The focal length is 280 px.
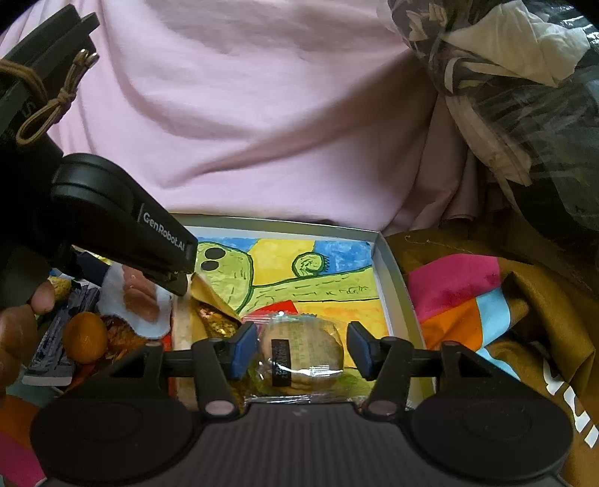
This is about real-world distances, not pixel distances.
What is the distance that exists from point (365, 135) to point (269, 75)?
15.5cm

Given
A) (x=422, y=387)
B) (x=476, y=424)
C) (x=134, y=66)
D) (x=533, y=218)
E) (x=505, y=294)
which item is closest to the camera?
(x=476, y=424)

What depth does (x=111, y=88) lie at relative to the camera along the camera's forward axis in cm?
27.7

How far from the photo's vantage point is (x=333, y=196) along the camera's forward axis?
1.111ft

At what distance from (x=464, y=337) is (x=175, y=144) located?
0.369 meters

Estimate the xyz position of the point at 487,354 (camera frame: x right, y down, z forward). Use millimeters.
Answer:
(141, 70, 168)

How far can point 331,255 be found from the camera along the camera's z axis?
31.0cm

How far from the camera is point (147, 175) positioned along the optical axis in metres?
0.305

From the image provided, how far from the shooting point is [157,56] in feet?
0.883

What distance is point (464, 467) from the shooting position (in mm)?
33

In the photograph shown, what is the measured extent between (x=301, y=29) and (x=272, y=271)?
332 millimetres

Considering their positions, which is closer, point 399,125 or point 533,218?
point 533,218

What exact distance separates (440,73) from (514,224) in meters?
0.241

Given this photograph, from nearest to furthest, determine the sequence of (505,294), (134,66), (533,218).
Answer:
(505,294)
(533,218)
(134,66)

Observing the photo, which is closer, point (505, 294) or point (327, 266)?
point (505, 294)

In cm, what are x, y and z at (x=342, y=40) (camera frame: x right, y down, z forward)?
(5.8, -31.4, 30.0)

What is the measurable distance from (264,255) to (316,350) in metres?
0.181

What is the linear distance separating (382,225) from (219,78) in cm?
28.8

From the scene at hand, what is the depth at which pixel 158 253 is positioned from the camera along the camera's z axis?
115mm

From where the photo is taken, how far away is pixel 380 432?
4.8 cm

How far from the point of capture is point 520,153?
0.617 ft

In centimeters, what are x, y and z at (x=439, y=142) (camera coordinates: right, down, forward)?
(19.8, -17.2, 34.1)

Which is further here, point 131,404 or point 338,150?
point 338,150
